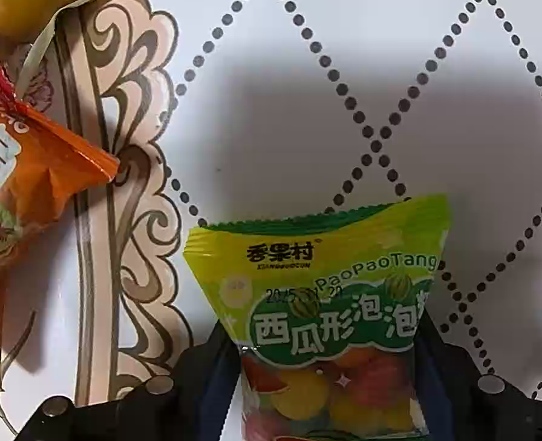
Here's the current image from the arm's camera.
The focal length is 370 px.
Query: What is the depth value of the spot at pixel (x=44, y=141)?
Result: Somewhere near 8.6 cm.
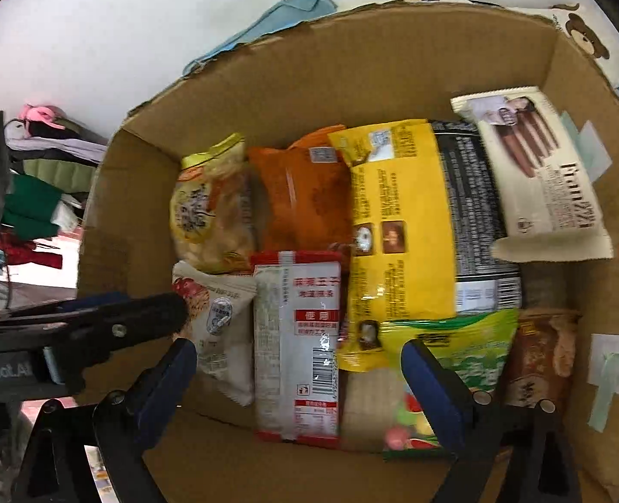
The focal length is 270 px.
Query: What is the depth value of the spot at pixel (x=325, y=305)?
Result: Somewhere near 15.8 cm.
